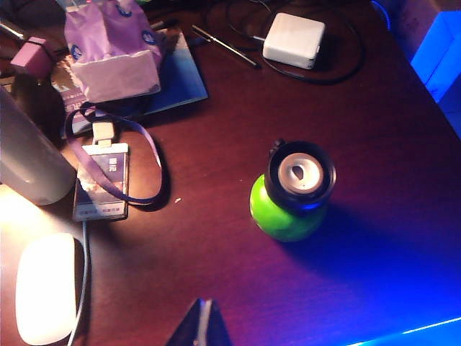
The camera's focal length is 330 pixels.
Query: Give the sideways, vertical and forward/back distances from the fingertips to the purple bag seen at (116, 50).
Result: Go 13.9 cm to the left, 1.8 cm up and 35.2 cm forward.
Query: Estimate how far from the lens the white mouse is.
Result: 34.4 cm, roughly.
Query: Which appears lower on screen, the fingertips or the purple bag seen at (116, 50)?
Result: The fingertips are lower in the image.
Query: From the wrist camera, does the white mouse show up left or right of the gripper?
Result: left
